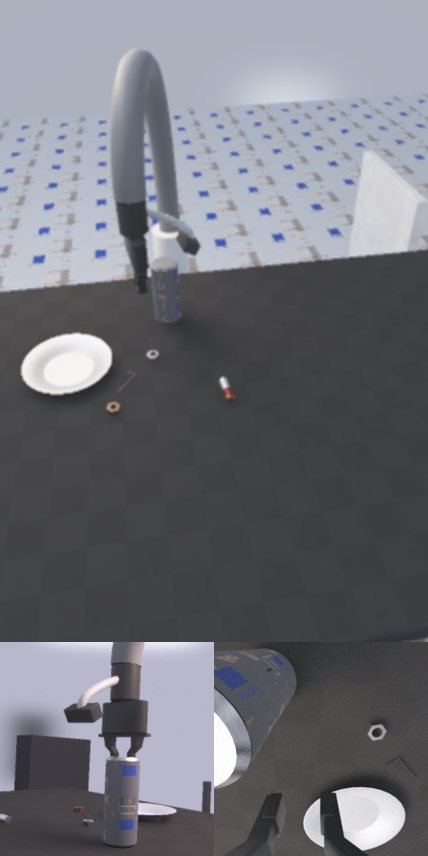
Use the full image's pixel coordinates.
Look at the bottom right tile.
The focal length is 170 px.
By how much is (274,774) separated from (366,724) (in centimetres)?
14.4

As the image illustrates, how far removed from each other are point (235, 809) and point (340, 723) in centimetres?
22.0

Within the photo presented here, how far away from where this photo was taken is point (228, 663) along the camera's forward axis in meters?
0.076

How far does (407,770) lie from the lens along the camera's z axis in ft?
0.763

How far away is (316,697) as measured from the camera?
0.186 meters

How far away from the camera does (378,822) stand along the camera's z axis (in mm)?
287

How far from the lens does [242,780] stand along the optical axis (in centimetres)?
25.0

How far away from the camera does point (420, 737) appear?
209 mm

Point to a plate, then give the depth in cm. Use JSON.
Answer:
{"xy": [361, 817], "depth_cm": 28.4}

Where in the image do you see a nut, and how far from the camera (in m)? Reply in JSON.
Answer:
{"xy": [378, 734], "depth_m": 0.203}

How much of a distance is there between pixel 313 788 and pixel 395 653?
19.7cm

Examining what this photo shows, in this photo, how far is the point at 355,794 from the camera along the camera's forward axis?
0.253 metres

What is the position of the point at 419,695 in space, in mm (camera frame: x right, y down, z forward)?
(108, -59, 182)

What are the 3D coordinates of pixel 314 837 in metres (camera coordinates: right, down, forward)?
(-0.011, 0.148, 0.289)

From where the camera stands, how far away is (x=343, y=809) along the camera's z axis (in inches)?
10.79

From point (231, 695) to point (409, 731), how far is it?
20.1 cm

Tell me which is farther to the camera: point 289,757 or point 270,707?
point 289,757

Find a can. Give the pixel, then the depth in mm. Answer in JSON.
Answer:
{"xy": [232, 711], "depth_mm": 60}
